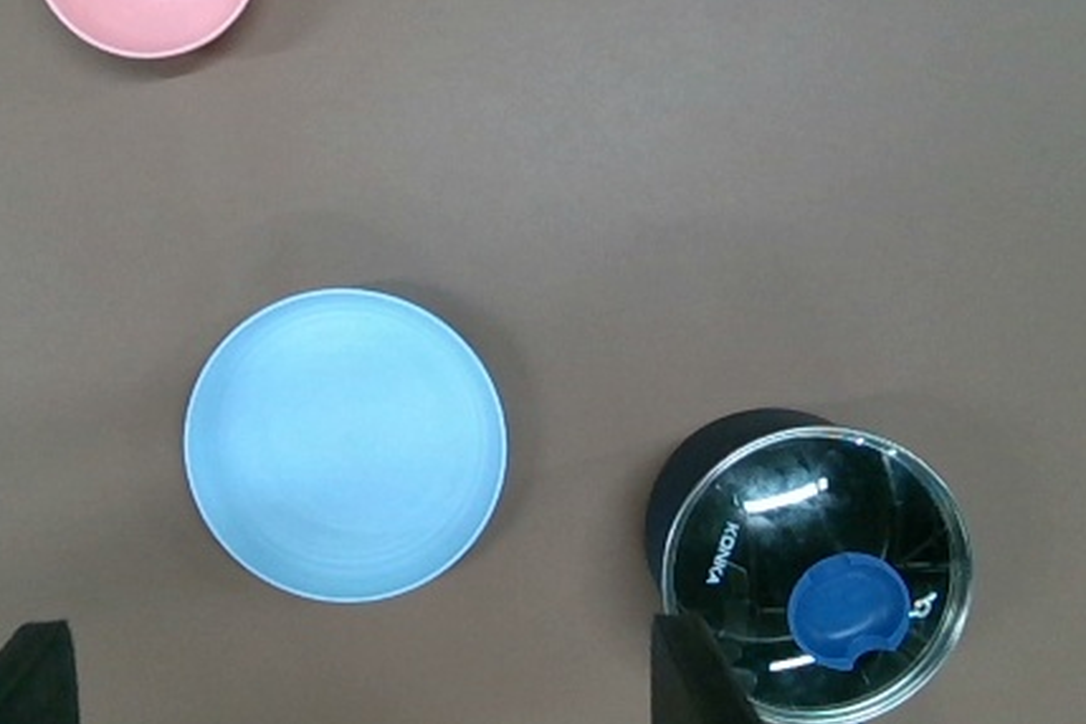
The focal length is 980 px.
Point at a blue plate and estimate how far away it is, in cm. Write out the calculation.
Position in the image: (348, 429)
Edges: (186, 445), (505, 445)
Size in the image = 505 - 186 = 319 px
Physical size ≈ 19.6 cm
Distance from the camera = focal length × physical size / size in the image = 980 × 19.6 / 319 = 60.2 cm
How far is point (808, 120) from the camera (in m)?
0.603
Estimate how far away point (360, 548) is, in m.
0.615
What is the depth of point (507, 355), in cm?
62.2
